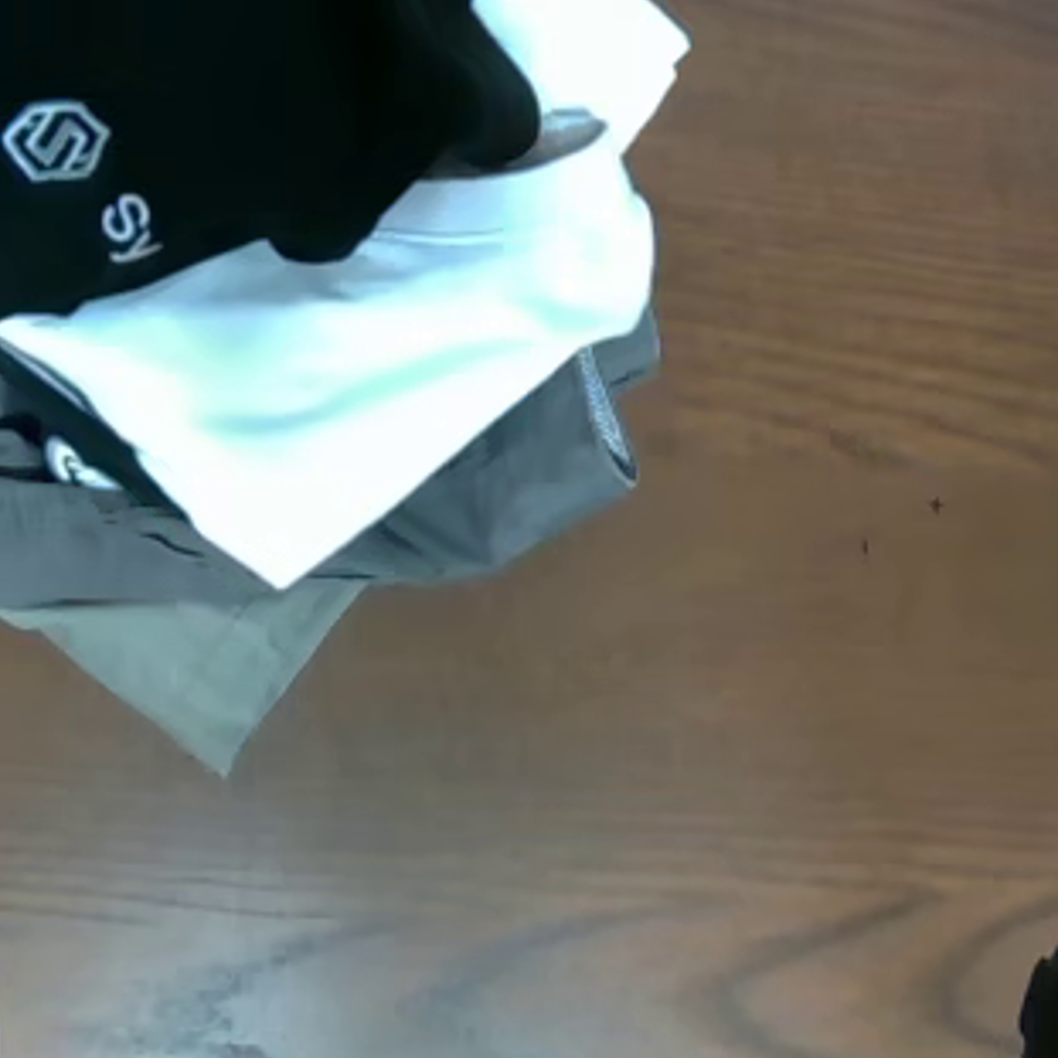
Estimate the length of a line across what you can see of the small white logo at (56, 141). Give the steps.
True span ~ 2.2 cm
Edge pixels: (5, 141), (107, 141)
Span in pixels = 107 - 5 = 102 px
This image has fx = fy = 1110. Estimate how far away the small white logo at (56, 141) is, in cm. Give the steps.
Depth = focal length * true span / span in pixels = 1110 * 2.2 / 102 = 23.9 cm
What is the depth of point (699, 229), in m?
0.461
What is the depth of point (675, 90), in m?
0.464
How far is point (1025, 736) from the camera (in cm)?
46.9
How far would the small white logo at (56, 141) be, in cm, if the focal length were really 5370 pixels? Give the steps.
Depth = focal length * true span / span in pixels = 5370 * 2.2 / 102 = 115.8 cm
